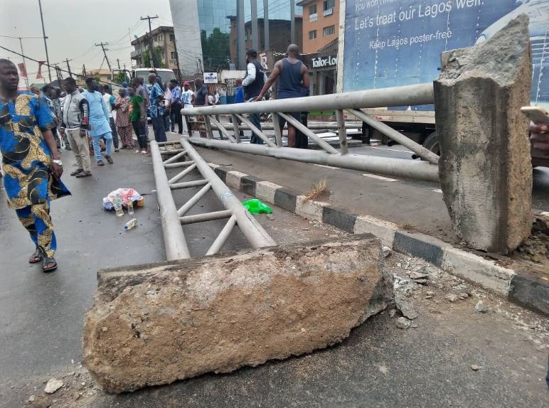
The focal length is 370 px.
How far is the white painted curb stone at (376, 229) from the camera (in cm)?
323.6
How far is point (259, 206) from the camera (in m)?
4.473
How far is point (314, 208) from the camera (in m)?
4.117
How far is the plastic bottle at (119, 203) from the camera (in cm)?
495.3
